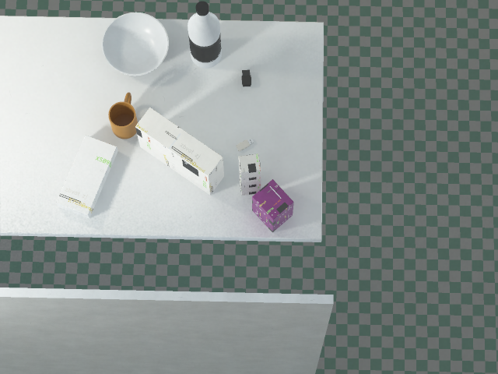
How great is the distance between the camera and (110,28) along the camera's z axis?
3740 mm

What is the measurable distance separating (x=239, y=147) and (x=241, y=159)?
0.21 metres

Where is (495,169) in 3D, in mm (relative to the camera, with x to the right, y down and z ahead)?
(730, -52, 4525)

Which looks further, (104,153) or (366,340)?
(366,340)

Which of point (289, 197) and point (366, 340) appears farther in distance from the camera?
point (366, 340)

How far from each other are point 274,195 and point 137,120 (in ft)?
1.32

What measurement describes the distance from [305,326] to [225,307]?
275 mm

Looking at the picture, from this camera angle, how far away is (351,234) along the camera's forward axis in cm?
447.2

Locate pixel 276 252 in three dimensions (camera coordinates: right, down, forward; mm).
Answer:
(81, 192, 4458)

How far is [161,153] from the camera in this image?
361.2 cm

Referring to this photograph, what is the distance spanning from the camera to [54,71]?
12.324 ft

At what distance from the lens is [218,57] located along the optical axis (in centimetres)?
372.8

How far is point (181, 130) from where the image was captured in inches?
139.43

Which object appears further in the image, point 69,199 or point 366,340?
point 366,340

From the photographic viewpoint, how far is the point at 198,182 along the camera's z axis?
11.911 feet

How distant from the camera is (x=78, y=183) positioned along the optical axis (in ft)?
11.94

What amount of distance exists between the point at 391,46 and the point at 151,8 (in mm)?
740

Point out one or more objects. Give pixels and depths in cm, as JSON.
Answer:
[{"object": "bowl", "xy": [135, 44], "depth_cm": 377.1}]
